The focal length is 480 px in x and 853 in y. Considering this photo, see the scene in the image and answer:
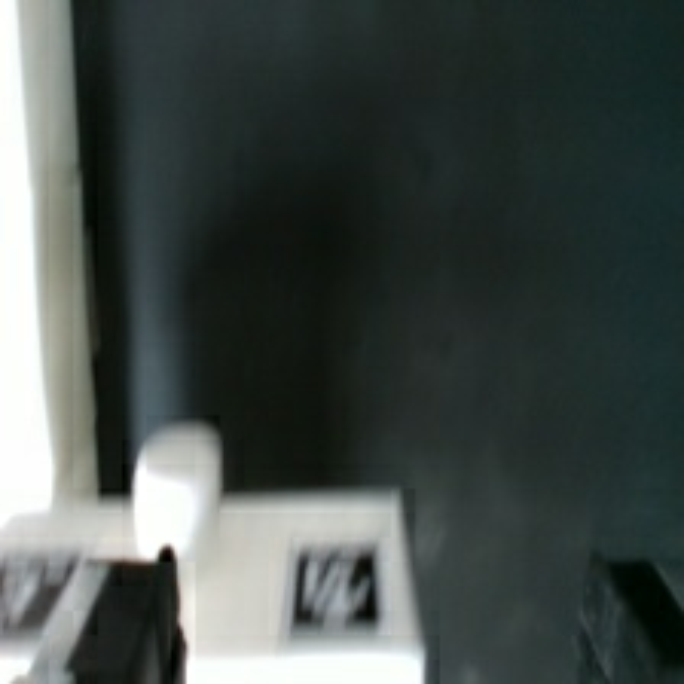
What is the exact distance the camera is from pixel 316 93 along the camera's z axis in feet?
0.55

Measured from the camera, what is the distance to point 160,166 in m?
0.17

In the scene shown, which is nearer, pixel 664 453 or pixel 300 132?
pixel 300 132

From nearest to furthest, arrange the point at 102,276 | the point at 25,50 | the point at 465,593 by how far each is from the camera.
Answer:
the point at 25,50
the point at 102,276
the point at 465,593

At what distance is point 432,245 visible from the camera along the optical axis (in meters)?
0.18

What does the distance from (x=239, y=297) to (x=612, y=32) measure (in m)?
0.14

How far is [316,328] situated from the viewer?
0.18m

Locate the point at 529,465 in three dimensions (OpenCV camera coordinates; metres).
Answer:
(0.073, 0.029, 0.192)

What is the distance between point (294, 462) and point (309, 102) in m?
0.08

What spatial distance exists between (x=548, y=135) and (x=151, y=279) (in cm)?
14.6

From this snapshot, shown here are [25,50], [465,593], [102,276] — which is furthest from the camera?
[465,593]

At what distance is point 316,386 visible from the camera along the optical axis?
185mm

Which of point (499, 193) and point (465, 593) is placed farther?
point (465, 593)

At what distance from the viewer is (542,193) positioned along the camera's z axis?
17.6 cm

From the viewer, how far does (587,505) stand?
0.642 feet

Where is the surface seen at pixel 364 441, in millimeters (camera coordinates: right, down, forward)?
(7, 23, 189)

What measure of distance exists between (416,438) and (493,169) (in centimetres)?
6.4

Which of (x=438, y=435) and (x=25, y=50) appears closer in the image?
(x=25, y=50)

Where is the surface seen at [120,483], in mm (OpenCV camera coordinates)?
(-89, 32, 190)

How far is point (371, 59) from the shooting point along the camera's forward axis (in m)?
0.17

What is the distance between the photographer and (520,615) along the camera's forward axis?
0.20 meters

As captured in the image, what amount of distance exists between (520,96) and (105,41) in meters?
0.14

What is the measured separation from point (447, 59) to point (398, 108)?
0.062ft
